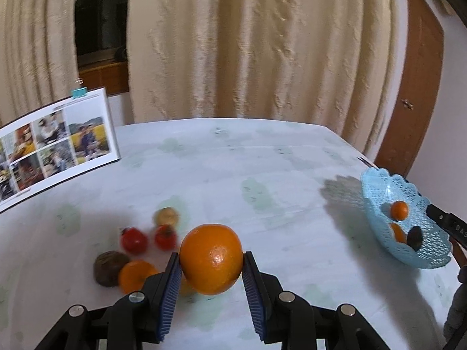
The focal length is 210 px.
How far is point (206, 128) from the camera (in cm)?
43.9
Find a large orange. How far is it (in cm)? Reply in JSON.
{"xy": [210, 250], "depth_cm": 10.3}
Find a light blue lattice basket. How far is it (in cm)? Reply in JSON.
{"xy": [381, 190], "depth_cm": 28.7}
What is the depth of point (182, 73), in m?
0.530
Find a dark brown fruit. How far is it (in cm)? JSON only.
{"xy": [109, 262], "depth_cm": 17.8}
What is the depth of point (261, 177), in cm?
33.0
